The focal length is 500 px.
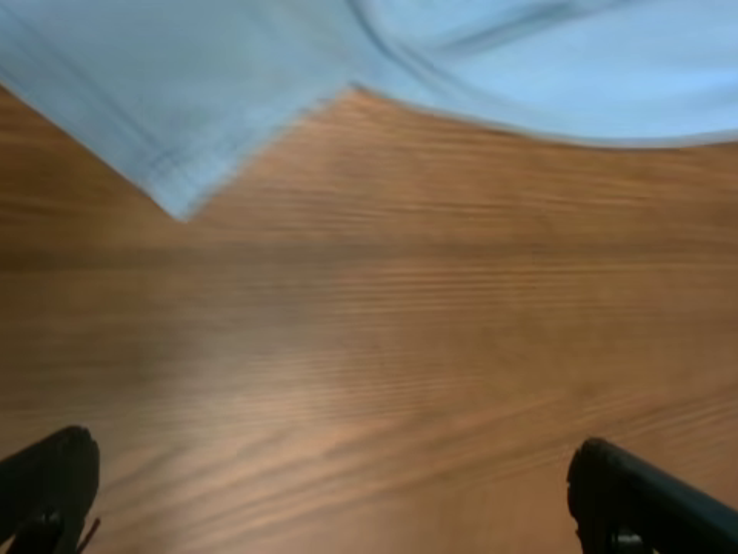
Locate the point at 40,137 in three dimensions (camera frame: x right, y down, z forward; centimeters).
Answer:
(-11.1, -4.7, 16.1)

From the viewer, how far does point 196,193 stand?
0.601 feet

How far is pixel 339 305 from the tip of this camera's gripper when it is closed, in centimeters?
12.6

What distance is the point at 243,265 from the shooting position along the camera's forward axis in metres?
0.20

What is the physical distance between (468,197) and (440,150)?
0.084 ft

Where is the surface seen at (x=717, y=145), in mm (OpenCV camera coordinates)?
(171, -65, 255)

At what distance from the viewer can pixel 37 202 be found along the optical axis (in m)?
0.17

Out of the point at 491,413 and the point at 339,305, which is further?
the point at 491,413

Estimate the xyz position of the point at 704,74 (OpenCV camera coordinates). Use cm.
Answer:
(15.3, -9.2, 23.6)

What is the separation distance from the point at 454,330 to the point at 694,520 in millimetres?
177

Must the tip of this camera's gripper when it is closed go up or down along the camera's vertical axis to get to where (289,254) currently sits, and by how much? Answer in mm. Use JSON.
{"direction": "up", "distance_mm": 43}

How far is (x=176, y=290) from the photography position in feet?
0.64

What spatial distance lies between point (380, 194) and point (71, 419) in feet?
0.52

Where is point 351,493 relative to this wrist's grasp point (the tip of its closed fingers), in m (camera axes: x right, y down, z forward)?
(-0.002, 0.079, 0.165)

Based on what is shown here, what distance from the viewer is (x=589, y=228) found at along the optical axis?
248 millimetres

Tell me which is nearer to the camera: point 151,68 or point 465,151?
point 151,68

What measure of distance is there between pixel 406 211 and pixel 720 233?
7.23 inches

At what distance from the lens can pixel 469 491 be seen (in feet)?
0.94

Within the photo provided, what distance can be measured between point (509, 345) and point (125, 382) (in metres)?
0.18

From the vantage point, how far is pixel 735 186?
10.61 inches

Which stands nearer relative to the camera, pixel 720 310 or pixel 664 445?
pixel 720 310

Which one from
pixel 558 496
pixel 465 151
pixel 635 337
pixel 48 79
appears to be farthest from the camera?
pixel 558 496

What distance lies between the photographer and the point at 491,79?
20.1cm

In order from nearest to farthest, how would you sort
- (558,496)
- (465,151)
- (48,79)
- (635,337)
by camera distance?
(48,79) < (465,151) < (635,337) < (558,496)

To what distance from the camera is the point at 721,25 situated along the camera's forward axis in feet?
0.75

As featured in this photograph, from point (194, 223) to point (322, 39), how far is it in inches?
3.25

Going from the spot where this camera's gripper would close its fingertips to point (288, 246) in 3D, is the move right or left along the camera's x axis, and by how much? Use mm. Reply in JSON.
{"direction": "left", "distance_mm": 26}
